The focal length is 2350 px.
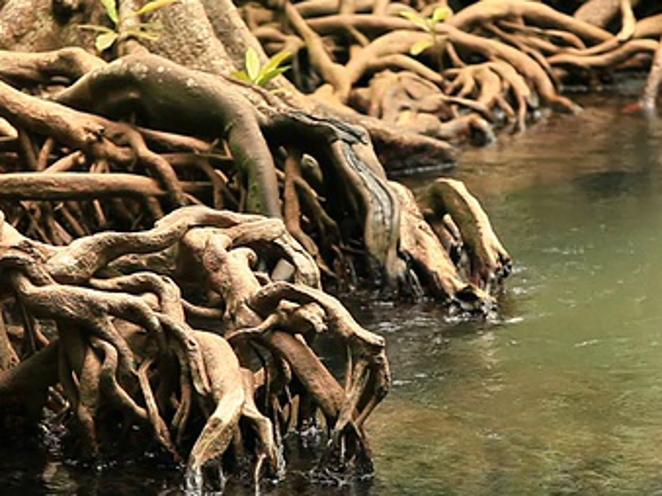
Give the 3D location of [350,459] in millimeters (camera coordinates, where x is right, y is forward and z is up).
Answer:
(64, 7698, -694)

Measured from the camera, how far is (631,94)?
1754 centimetres

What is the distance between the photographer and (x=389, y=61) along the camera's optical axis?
15.7 m

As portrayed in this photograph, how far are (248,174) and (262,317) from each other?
2.79 meters

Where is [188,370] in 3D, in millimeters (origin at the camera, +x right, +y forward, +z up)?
(-455, 7482, -389)

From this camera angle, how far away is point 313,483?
7.64 m

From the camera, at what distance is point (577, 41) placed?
1762 centimetres

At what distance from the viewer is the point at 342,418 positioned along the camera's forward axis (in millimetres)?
7587

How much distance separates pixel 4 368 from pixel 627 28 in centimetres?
1031

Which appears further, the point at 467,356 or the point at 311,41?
the point at 311,41

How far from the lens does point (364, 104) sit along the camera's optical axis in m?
15.1

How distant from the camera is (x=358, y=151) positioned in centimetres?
1076

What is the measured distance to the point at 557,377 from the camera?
9077 millimetres

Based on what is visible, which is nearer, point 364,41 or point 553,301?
point 553,301

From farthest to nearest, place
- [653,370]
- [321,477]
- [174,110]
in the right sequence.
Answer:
[174,110] → [653,370] → [321,477]

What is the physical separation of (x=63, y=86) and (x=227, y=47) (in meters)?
1.20

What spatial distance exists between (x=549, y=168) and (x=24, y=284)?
6935 mm

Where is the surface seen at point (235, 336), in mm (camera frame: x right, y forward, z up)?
(-318, 7788, -295)

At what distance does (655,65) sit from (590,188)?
3.57 meters

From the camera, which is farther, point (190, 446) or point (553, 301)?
point (553, 301)

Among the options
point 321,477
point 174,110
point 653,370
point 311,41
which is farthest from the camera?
point 311,41

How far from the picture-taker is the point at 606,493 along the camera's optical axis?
24.6 ft

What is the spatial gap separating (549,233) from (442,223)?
1.18m
